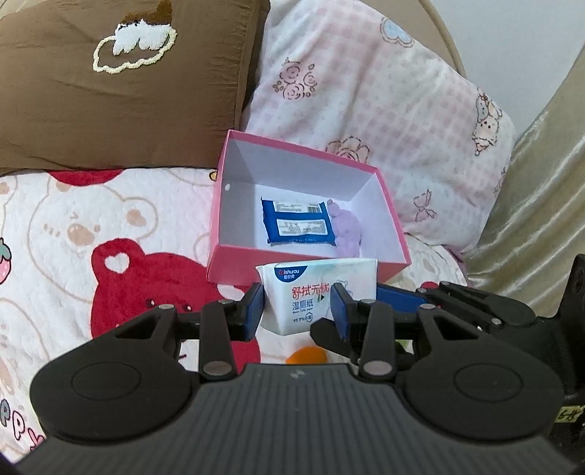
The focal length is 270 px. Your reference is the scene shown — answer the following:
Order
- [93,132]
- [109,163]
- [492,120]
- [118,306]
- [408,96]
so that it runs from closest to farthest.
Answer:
[118,306], [93,132], [109,163], [408,96], [492,120]

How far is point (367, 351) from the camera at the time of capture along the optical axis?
0.214ft

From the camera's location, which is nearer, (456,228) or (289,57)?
(289,57)

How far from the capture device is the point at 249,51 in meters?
0.387

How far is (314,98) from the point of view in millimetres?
420

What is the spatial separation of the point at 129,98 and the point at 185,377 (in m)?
0.424

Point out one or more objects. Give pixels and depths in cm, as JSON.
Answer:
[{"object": "lilac plush toy", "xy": [347, 228], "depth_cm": 44.7}, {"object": "blue flat packet", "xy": [298, 221], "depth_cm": 45.6}]

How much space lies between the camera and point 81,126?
31.2cm

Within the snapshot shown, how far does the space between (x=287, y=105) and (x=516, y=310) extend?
1.400ft

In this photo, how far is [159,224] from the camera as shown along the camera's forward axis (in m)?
0.374

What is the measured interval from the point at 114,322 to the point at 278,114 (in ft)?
1.327

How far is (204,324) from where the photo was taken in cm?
8.4

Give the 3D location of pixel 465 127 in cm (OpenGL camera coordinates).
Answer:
(35.7, 20.5, -46.5)

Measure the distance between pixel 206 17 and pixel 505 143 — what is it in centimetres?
66.7

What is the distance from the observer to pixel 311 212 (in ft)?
1.553

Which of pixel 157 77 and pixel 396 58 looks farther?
pixel 396 58

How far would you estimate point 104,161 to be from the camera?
1.190ft

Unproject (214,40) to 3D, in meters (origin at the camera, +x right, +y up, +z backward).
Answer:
(-0.123, 0.281, -0.331)
